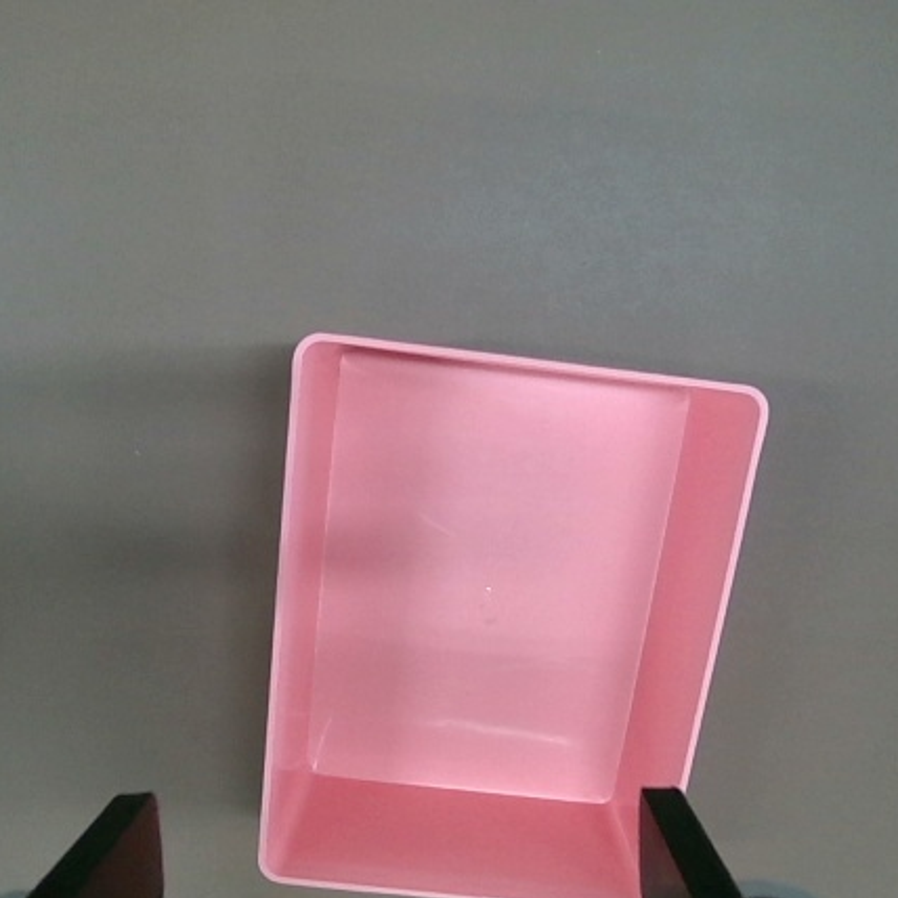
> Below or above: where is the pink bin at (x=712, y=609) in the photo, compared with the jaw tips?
In the photo, the pink bin at (x=712, y=609) is above the jaw tips.
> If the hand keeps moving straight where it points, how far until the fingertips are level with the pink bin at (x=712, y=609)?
0.273 meters from the fingertips.
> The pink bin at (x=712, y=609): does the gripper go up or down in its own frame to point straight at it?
Move down.
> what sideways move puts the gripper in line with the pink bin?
I'd say 0.154 meters to the right.
